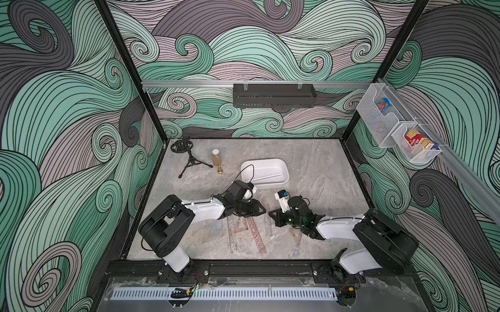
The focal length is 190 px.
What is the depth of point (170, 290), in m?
0.715
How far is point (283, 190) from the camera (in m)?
0.824
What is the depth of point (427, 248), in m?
0.710
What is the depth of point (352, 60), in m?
0.897
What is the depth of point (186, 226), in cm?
47.1
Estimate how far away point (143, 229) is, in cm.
46.6
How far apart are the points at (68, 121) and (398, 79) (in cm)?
128.5
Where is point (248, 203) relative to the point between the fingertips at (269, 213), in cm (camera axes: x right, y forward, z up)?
-10.2, -9.8, 6.9
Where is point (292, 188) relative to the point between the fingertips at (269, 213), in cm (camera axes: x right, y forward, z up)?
13.5, 11.0, 9.8
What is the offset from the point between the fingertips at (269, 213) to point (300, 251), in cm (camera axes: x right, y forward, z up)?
12.1, -8.6, -13.8
